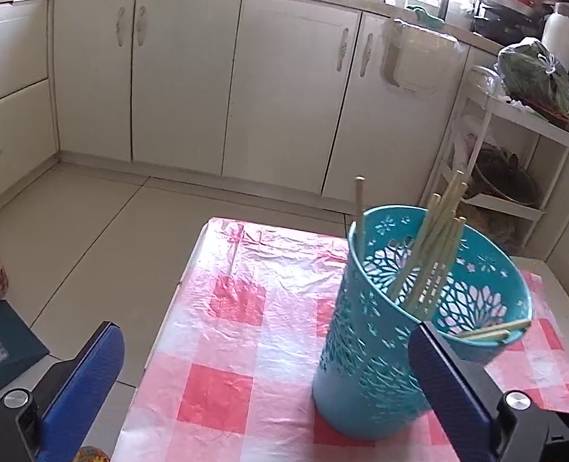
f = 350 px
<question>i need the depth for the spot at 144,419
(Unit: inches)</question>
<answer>9.1 in</answer>
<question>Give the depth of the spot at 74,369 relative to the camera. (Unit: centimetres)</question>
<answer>7.7 cm</answer>
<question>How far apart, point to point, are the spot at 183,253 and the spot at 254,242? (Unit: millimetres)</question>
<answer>664 mm</answer>
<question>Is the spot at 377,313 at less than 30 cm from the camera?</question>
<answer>yes</answer>
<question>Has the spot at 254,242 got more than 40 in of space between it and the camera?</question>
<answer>no</answer>
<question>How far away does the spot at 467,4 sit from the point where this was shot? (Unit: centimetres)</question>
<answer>127.1 cm</answer>
